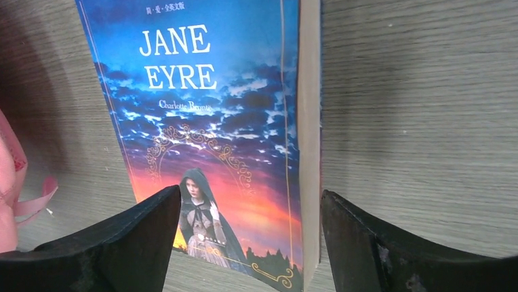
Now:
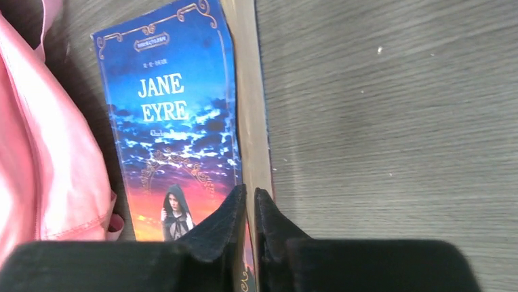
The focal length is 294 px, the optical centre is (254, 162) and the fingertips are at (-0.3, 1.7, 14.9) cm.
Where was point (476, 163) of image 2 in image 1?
[509, 127]
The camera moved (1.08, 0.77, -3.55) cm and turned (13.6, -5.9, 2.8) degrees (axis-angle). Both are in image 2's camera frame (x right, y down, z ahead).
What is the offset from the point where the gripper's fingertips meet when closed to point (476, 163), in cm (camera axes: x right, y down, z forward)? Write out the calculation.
Same point in image 1: (509, 127)
Lens distortion: small
With the camera's turn undone = (509, 127) rotated by (-13.6, 5.9, -2.8) degrees = (565, 183)
Shift in x = 565 − 476 = 89 px
Pixels from centre = 565 − 254 = 311 px
Depth = (focal length × move right − pixels from centre × move ahead) / shift = (294 × 1.08 − 311 × (-3.55)) / 89 = (317.52 − (-1104.05)) / 89 = 1421.57 / 89 = 16.0 cm
Right of the camera = (x − centre x) × depth / focal length = (476 − 254) × 16.0 / 294 = 12.1 cm
Down from the camera = (y − centre y) × depth / focal length = (163 − 162) × 16.0 / 294 = 0.1 cm
From the fingertips = (right, down, depth) − fingertips = (12.1, 0.1, 16.0) − (-0.3, 1.7, 14.9) = (12.4, -1.6, 1.1) cm
Between the fingers? no
